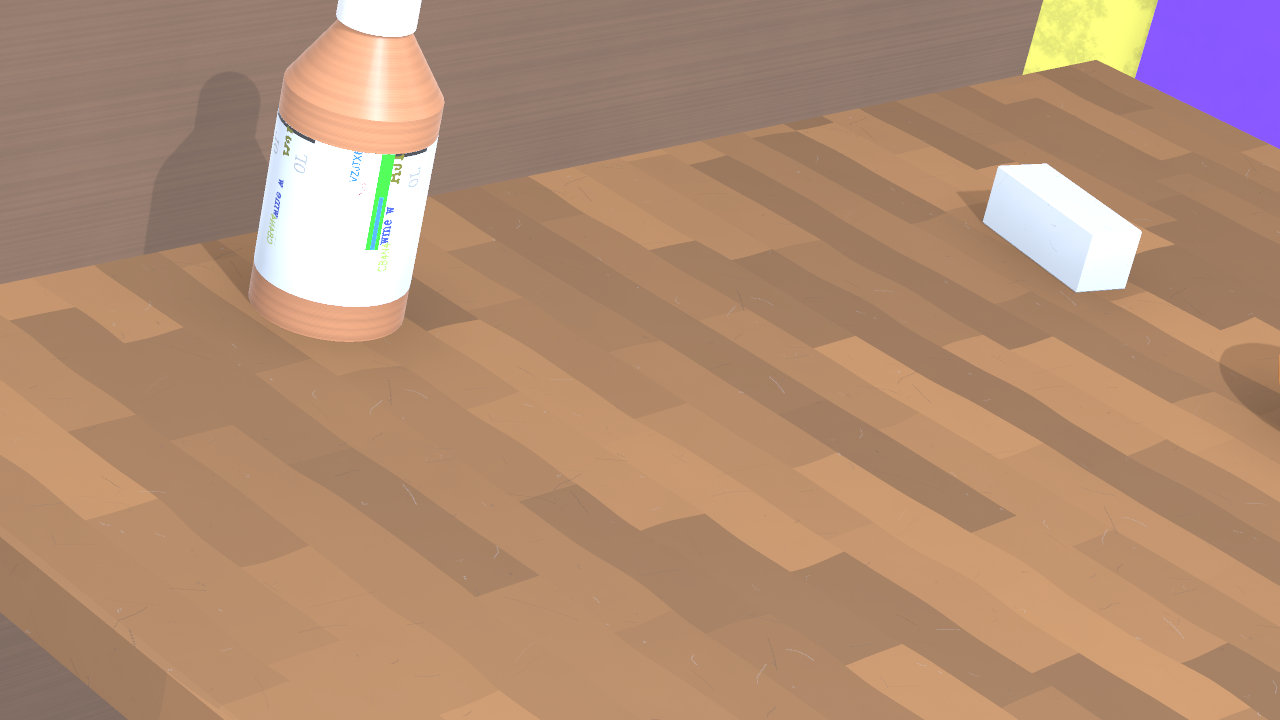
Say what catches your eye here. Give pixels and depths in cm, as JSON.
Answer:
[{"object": "box", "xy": [1062, 227], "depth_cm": 132.3}]

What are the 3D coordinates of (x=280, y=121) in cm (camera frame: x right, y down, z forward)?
(-13.3, -8.8, 111.1)

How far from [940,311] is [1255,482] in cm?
16.0

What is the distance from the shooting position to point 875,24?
153.9cm

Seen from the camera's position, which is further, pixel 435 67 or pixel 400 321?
pixel 435 67

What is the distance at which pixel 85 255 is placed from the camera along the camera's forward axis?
3.978 ft

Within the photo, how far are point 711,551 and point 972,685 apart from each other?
0.106m

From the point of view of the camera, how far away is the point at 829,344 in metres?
1.219

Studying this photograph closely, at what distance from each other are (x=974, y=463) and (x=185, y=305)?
1.006 ft

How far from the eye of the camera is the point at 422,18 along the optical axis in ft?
4.240

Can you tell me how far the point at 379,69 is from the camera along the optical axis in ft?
3.589

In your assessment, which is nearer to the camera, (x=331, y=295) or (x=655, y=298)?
(x=331, y=295)

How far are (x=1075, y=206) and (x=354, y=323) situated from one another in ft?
1.200

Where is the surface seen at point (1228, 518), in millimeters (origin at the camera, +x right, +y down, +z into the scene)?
(226, 61, 1152)

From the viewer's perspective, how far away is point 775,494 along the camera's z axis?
1094 mm

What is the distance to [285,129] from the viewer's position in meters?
1.108

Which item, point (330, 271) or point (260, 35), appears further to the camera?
point (260, 35)

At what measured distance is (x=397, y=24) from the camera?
3.586 ft
